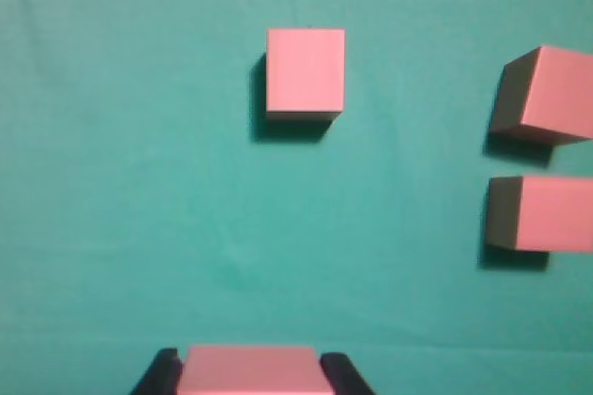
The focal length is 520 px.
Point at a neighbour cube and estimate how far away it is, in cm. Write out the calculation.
Pixel: (544, 101)
Opposite edges: (539, 142), (556, 48)
Apparent size = √((556 − 539)² + (142 − 48)²) = 96 px
Actual size ≈ 4.0 cm
Depth = focal length × actual size ÷ apparent size = 520 × 4.0 ÷ 96 = 21.7 cm
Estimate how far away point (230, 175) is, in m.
0.24
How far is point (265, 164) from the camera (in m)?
0.24
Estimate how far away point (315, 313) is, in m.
0.25
